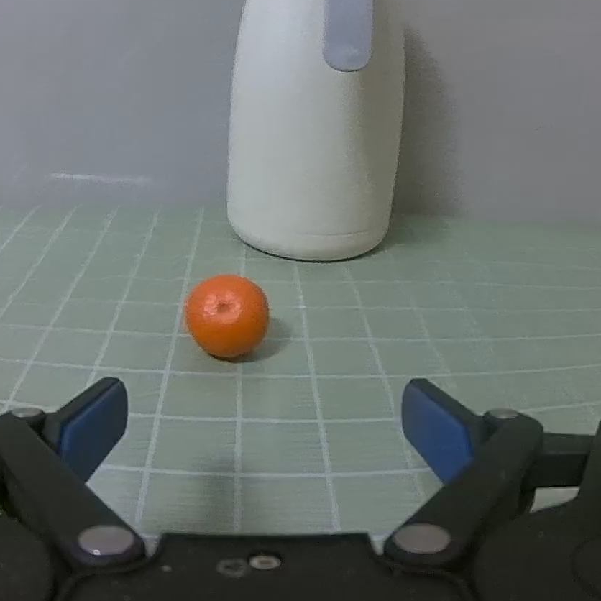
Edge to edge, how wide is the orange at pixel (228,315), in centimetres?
4.1 centimetres
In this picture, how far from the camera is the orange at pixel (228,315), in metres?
0.249 metres
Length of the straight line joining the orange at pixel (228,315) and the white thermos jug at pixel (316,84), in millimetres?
159 millimetres
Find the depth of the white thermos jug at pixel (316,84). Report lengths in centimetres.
31.8 centimetres
